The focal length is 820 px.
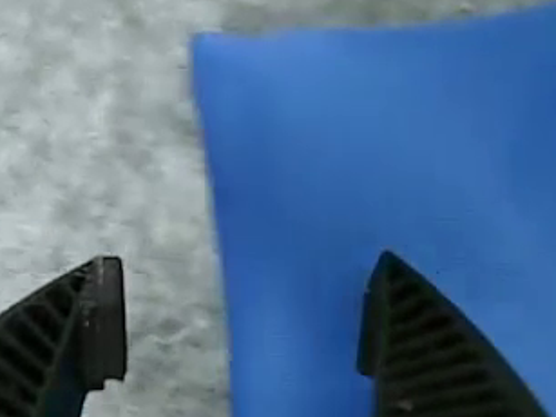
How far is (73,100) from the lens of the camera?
0.15 metres

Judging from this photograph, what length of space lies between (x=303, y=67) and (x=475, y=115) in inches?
1.40

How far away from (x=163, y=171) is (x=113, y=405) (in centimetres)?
5.4

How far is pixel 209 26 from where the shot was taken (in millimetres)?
153

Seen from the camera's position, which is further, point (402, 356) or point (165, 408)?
point (165, 408)

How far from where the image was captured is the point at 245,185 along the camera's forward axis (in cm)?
16.3

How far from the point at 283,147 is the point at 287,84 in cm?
1.2

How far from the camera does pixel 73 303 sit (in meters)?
0.12

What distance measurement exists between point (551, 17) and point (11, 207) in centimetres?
11.0

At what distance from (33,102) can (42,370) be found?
6.4 centimetres

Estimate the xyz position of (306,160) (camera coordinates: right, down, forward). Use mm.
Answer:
(6, -9, 163)

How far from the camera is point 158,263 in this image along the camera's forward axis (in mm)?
166

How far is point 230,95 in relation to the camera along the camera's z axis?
0.16 m

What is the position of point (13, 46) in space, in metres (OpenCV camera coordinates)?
(-0.049, -0.030, 0.146)

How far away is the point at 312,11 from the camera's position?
0.16 m

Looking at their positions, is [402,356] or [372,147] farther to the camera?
[372,147]

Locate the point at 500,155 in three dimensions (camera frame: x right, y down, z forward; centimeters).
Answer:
(4.3, -1.1, 17.0)

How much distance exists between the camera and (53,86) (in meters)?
0.15

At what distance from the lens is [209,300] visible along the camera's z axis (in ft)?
0.56

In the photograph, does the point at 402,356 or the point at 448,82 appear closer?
the point at 402,356

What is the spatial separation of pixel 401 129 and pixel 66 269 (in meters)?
0.07
